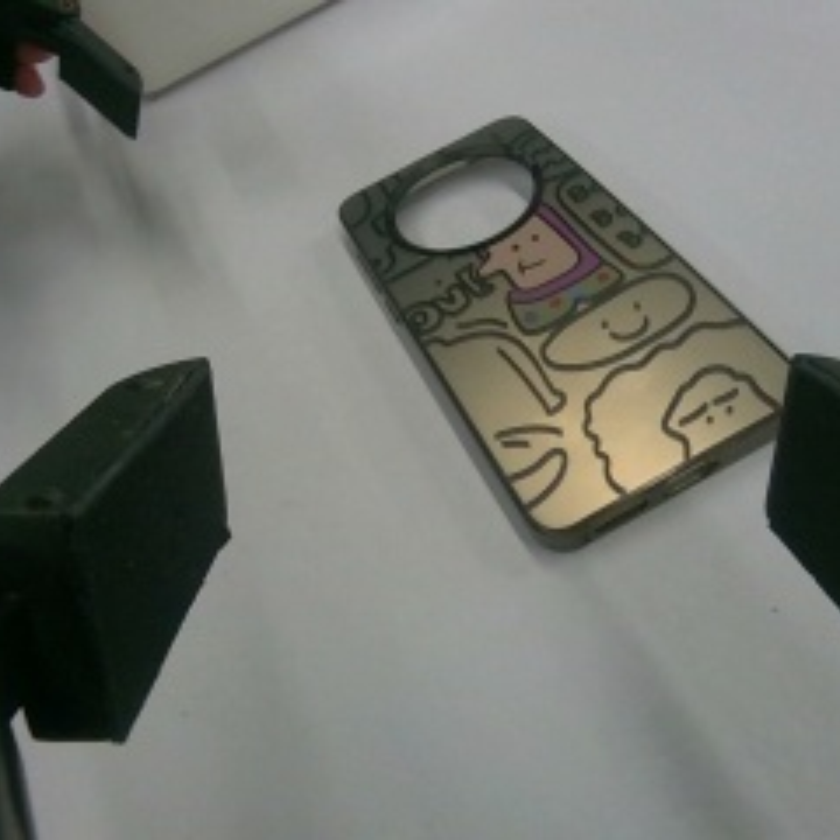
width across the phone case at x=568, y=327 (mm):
78
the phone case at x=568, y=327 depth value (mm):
215
